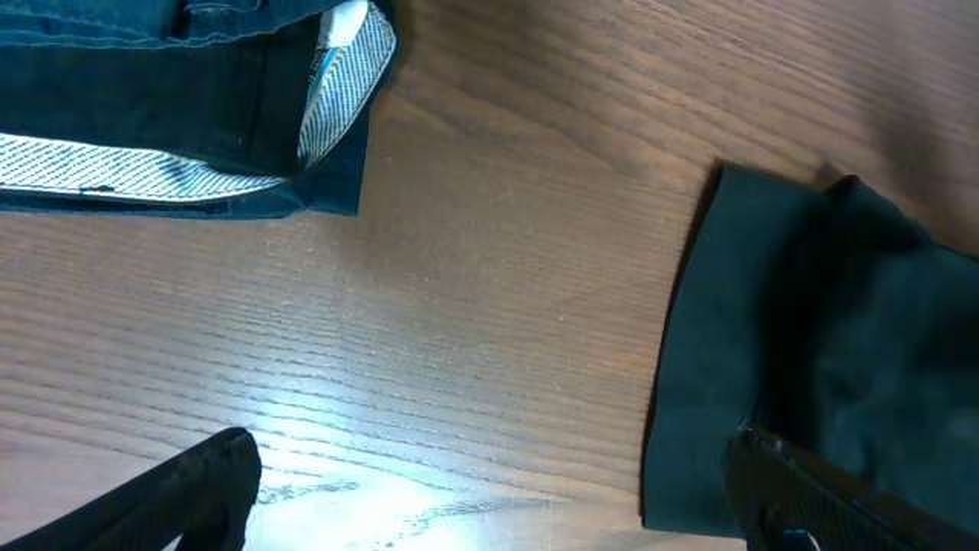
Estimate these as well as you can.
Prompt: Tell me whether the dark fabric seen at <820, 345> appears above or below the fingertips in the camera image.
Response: In the camera image, the dark fabric seen at <820, 345> is above the fingertips.

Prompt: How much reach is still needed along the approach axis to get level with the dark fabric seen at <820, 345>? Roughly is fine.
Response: Estimated 175 mm.

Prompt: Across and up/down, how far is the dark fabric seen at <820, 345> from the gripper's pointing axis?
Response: You'd move 194 mm right and 93 mm down.

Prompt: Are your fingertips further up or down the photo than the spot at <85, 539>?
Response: In the photo, the fingertips appear further up.

